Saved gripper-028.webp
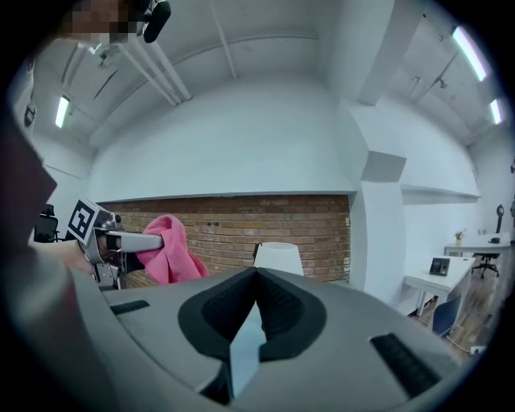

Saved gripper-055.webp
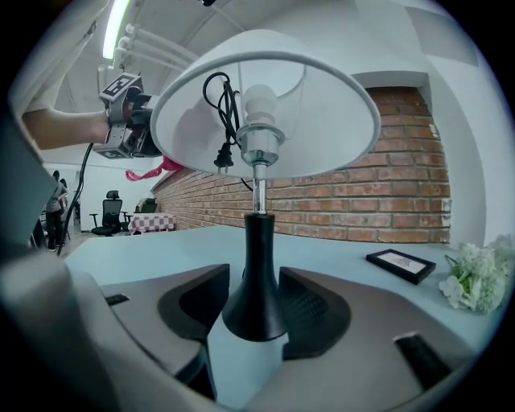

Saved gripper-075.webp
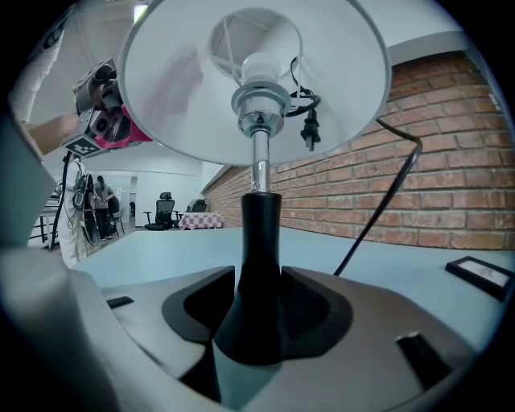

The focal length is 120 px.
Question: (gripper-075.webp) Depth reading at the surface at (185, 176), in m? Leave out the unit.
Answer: 4.222

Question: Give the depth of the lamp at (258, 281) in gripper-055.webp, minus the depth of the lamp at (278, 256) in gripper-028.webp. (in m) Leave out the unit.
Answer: -0.289

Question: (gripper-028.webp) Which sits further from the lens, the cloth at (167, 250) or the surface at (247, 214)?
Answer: surface at (247, 214)

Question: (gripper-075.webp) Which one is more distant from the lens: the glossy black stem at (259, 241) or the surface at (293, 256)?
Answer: surface at (293, 256)

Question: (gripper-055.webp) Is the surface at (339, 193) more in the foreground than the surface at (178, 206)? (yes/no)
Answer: Yes

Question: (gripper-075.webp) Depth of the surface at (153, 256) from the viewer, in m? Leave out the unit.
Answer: 0.246

